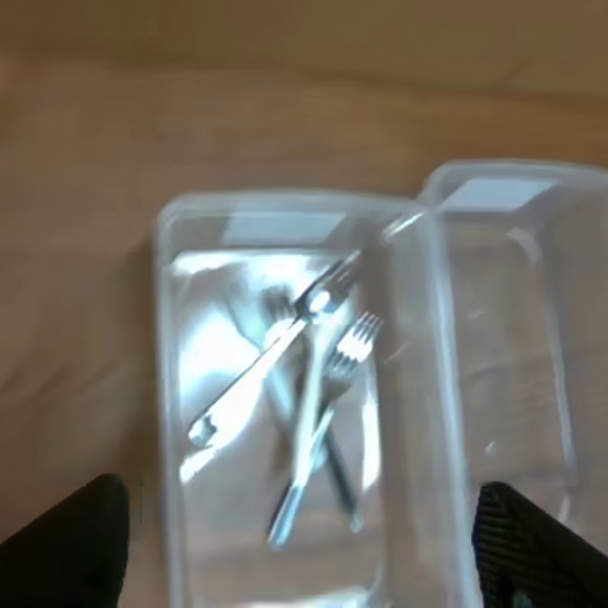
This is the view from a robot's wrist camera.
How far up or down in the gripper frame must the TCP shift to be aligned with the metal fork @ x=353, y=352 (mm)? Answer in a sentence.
Move the gripper 166 mm down.
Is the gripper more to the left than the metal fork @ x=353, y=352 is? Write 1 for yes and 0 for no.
1
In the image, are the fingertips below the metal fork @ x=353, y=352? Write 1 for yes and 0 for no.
1.
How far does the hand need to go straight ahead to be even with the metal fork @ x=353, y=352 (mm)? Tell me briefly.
The metal fork @ x=353, y=352: 327 mm.
